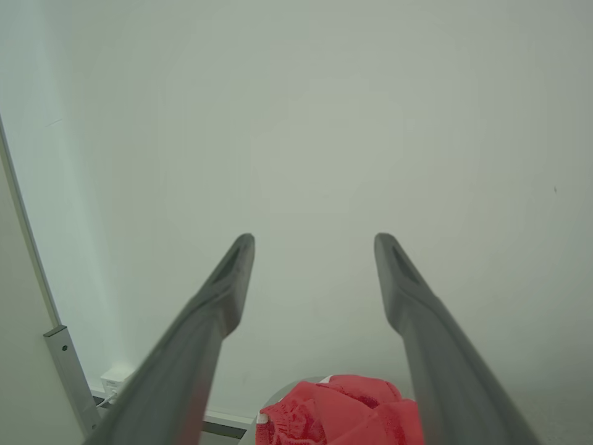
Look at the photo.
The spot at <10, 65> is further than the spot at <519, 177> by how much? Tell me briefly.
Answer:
197 mm.
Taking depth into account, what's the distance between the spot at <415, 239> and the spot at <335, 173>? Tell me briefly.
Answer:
About 182 mm apart.
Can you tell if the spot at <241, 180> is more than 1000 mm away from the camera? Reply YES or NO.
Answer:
NO
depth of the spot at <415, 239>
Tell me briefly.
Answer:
511 mm from the camera.
